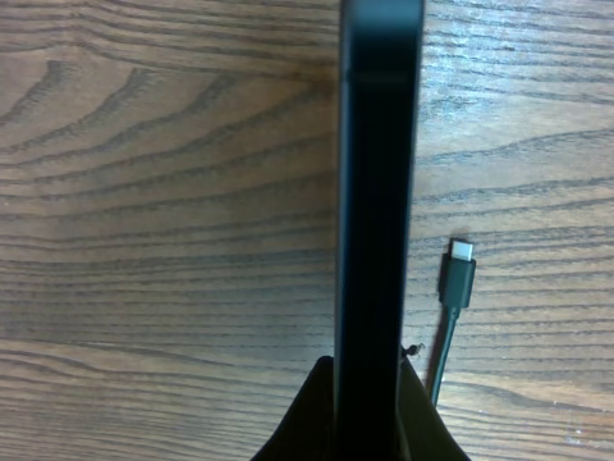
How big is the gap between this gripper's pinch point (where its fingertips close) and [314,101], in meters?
0.099

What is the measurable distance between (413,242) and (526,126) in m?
0.060

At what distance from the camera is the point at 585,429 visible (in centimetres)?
18.7

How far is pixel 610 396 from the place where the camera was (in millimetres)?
180

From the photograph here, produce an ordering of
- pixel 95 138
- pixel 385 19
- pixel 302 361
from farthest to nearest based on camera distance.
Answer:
pixel 302 361 > pixel 95 138 > pixel 385 19

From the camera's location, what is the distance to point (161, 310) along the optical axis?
0.189 m

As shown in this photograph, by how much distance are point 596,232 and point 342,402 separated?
0.147 metres

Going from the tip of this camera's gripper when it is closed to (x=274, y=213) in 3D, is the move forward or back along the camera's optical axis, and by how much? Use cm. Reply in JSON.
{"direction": "forward", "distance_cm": 7.3}

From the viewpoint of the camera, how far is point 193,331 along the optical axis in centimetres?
19.0

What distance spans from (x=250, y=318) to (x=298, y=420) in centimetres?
12.1

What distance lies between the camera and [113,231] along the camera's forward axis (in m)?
0.178

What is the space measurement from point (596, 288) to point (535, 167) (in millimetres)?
61

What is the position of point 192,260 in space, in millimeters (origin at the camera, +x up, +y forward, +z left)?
(-13, 179, 47)

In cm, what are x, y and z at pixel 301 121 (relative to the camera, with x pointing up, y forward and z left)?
(4.0, 15.4, 0.2)

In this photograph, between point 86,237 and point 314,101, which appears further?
point 86,237

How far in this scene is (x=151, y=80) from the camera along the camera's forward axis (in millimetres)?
156

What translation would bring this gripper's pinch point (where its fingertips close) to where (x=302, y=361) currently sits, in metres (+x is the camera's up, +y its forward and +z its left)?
(-0.026, 0.095, 0.010)

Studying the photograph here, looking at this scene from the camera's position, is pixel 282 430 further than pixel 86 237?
No

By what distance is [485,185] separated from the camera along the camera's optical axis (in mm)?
154

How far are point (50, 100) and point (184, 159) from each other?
5.3 centimetres

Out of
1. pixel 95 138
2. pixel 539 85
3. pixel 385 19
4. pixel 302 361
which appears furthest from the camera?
pixel 302 361

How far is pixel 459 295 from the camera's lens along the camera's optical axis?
0.165 metres

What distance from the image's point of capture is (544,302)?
0.168 metres

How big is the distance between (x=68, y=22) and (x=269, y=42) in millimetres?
71

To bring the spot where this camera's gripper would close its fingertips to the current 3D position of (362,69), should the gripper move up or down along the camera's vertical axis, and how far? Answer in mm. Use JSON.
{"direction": "up", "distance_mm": 53}

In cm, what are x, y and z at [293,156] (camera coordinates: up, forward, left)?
(2.8, 15.9, 0.5)
